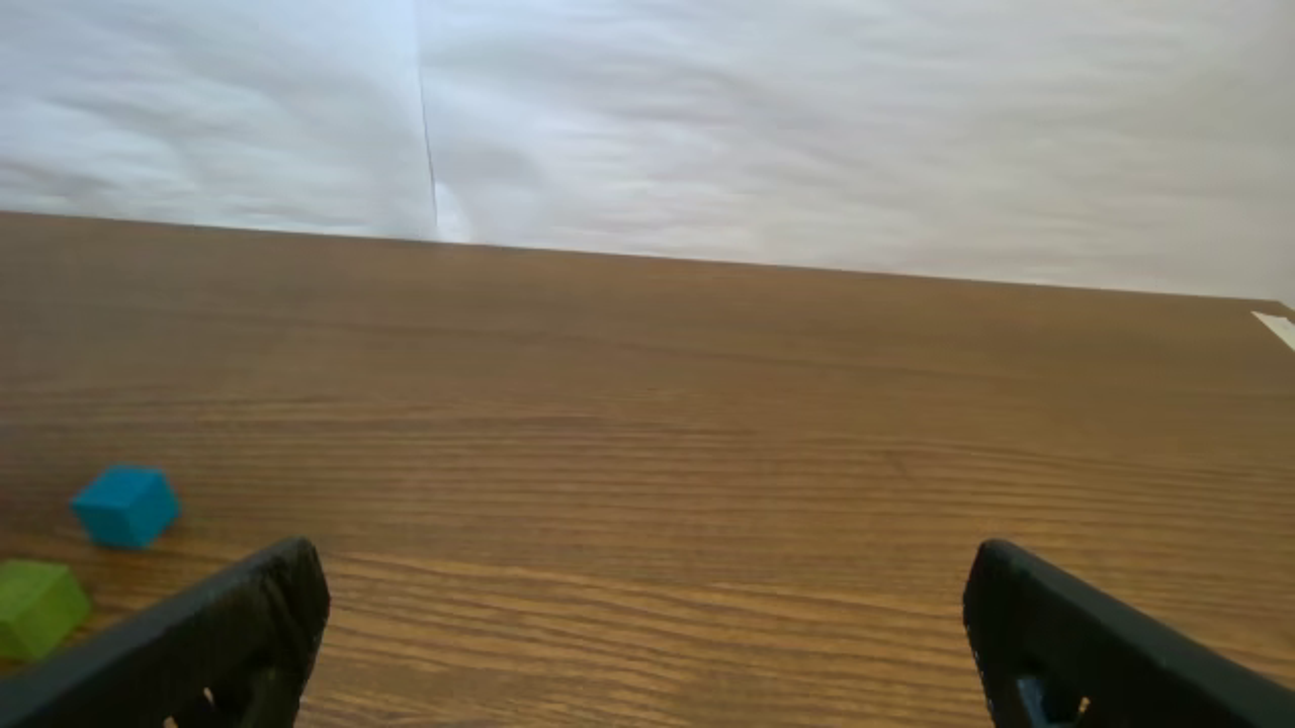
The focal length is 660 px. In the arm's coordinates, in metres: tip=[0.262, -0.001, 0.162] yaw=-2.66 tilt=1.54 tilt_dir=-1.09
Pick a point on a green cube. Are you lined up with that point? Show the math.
Green cube: pixel (37, 603)
Spot straight below the gripper: below the picture
Error right in the picture ≈ -0.231 m
Error up in the picture ≈ 0.100 m
Picture right, in the arm's axes = (cos(yaw), sin(yaw)) = (cos(-2.66), sin(-2.66)) = (-0.886, -0.463)
Picture up, in the arm's axes = (-sin(yaw), cos(yaw)) = (0.463, -0.886)
Move = error right × picture right + error up × picture up = -0.231 × (-0.886, -0.463) + 0.100 × (0.463, -0.886) = (0.251, 0.018) m
Goal = tip + move = (0.262, -0.001) + (0.251, 0.018) = (0.513, 0.017) m
Distance to move = √(0.251² + 0.018²) = 0.252 m
Lined up (within 0.02 m)? 0.252 ≥ 0.02, so no
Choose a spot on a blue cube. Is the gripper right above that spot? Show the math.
Blue cube: pixel (124, 504)
Spot straight below the gripper: below the picture
Error right in the picture ≈ -0.237 m
Error up in the picture ≈ 0.157 m
Picture right, in the arm's axes = (cos(yaw), sin(yaw)) = (cos(-2.66), sin(-2.66)) = (-0.886, -0.463)
Picture up, in the arm's axes = (-sin(yaw), cos(yaw)) = (0.463, -0.886)
Move = error right × picture right + error up × picture up = -0.237 × (-0.886, -0.463) + 0.157 × (0.463, -0.886) = (0.283, -0.029) m
Goal = tip + move = (0.262, -0.001) + (0.283, -0.029) = (0.545, -0.030) m
Distance to move = √(0.283² + (-0.029)²) = 0.284 m
Lined up (within 0.02 m)? 0.284 ≥ 0.02, so no
